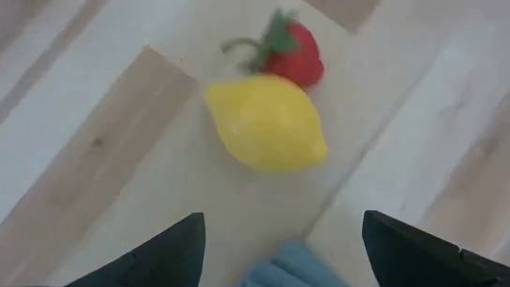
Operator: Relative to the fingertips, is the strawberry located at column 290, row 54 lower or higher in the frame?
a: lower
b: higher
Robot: b
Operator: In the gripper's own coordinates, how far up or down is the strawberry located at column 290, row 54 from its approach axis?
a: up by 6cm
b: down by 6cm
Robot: a
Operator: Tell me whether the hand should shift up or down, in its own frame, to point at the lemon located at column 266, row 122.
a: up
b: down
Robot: a
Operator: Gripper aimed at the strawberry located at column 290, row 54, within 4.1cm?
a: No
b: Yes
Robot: a
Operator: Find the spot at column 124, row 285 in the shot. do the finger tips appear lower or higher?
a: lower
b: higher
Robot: b
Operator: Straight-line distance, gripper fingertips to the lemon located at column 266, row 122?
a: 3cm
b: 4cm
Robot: b
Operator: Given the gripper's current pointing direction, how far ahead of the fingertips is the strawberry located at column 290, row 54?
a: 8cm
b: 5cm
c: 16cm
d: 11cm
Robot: b
